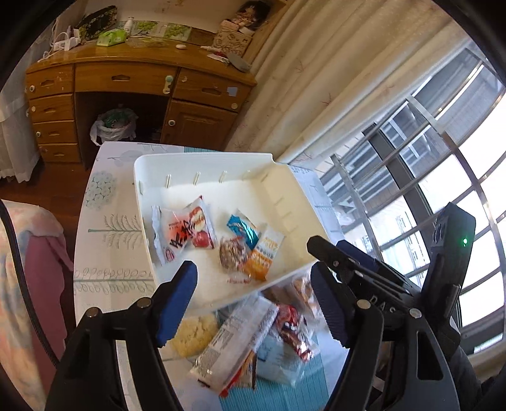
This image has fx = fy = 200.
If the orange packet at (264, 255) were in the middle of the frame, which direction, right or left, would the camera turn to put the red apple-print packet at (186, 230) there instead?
left
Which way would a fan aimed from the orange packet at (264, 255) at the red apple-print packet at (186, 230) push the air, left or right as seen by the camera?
left
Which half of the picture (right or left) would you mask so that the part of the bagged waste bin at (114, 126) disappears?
left
